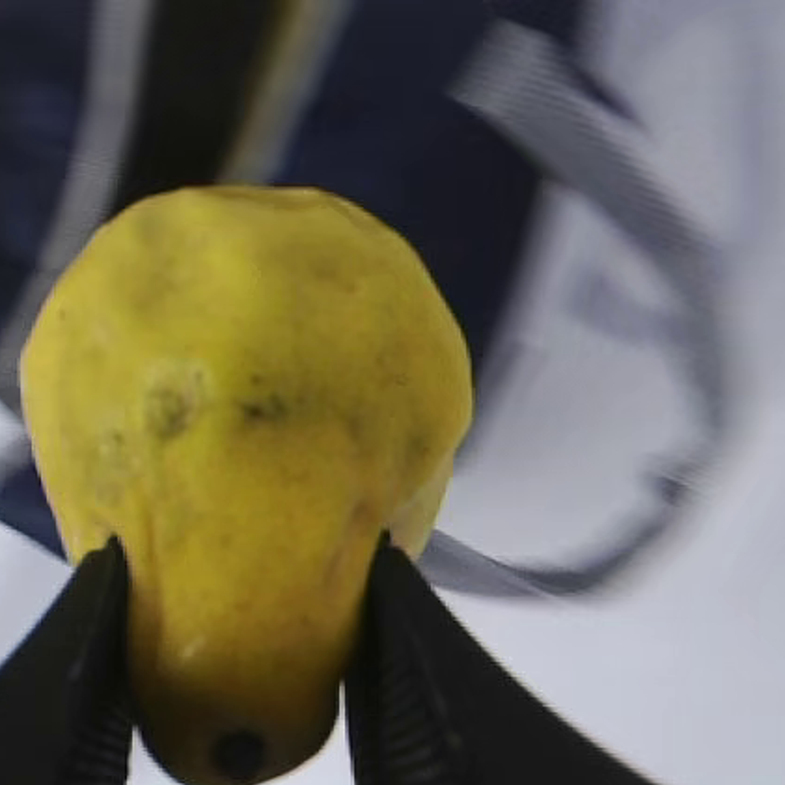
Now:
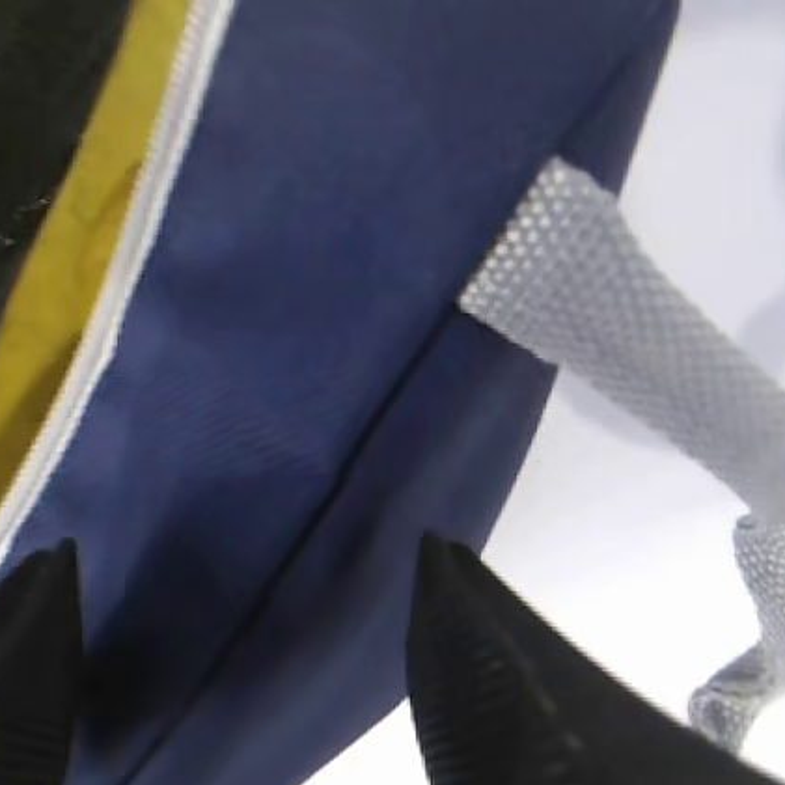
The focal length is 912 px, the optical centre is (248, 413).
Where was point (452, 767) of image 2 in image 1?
on the gripper
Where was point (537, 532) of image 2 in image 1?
[588, 468]
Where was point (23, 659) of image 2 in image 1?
on the gripper
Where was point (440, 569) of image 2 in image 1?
on the gripper
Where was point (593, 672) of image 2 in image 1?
on the gripper
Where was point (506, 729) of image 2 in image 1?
on the gripper
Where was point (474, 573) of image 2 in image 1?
on the gripper
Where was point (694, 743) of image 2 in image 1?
on the gripper
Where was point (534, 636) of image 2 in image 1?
on the gripper
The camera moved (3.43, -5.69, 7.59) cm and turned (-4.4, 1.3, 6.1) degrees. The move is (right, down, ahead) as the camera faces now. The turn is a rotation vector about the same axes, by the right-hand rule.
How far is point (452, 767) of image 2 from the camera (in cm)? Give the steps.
Match in image 1: it moves with the camera, so can't triangulate
Depth ≈ 10.2 cm
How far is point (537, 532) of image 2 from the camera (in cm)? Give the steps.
Match in image 1: (588, 468)
Lens distortion: small
With the camera's turn undone = (588, 468) rotated by (4.4, -1.3, -6.1) degrees = (565, 363)
Parallax in y = 363 − 532 = -169 px
Pixels from centre = 363 − 413 = -50 px
Depth = (focal length × move down − pixels from centre × move ahead) ÷ parallax = (912 × (-5.69) − (-50) × 7.59) ÷ (-169) = (-5189.28 − (-379.5)) ÷ (-169) = -4809.78 ÷ (-169) = 28.5 cm
